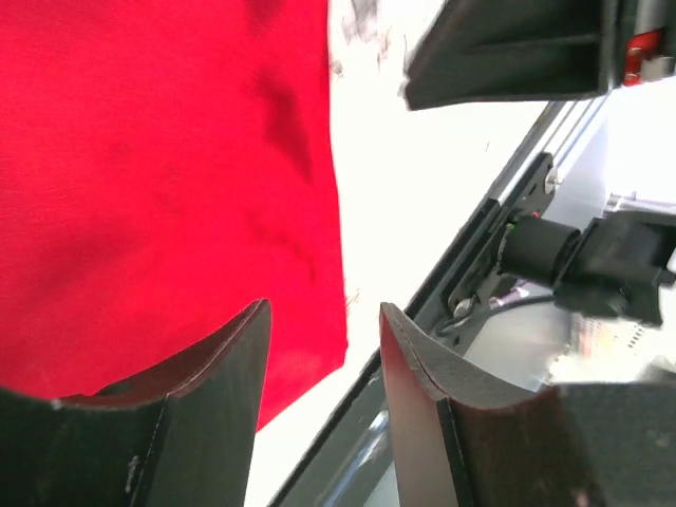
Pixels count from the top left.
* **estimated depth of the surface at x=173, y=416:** 2.4 inches
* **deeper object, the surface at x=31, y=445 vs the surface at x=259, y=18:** the surface at x=259, y=18
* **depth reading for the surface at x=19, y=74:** 5.0 inches
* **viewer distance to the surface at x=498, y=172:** 14.5 inches
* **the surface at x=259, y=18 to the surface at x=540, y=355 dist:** 25.5 inches
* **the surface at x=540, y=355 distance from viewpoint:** 25.8 inches
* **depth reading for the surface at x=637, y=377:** 25.1 inches
